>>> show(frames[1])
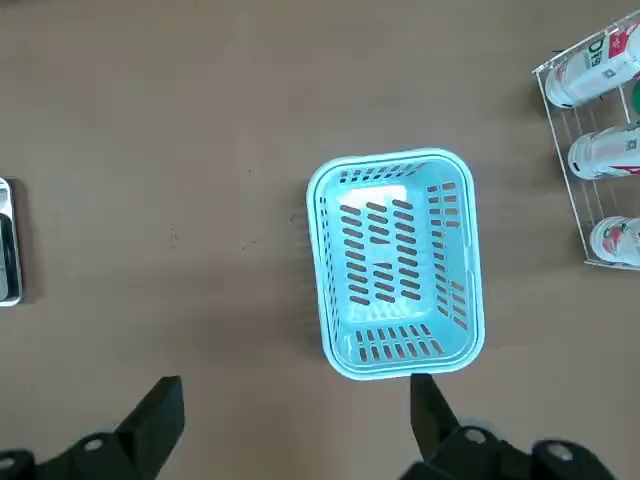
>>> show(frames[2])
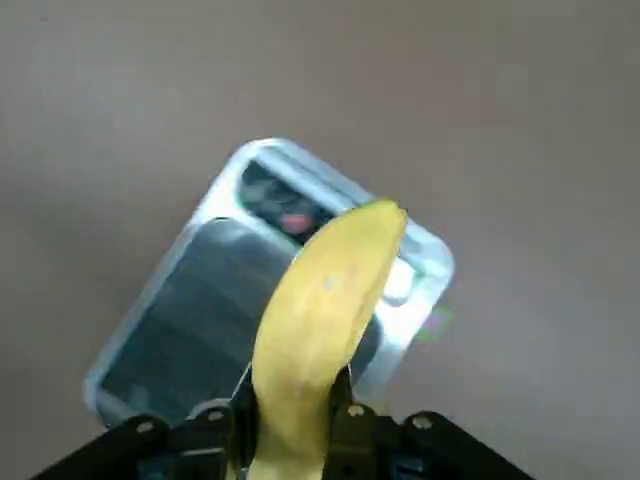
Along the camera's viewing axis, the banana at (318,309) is 127mm out.
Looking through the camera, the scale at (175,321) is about 258mm away.
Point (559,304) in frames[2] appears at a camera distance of 278mm.
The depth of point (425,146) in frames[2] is 279mm.
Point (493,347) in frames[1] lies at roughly 628mm from the camera.
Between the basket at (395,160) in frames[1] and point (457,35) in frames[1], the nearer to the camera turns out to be the basket at (395,160) in frames[1].
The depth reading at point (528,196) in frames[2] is 281mm.
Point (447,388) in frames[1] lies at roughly 634mm from the camera.
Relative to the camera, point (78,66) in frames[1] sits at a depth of 608mm.
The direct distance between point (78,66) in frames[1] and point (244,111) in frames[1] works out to 273mm.
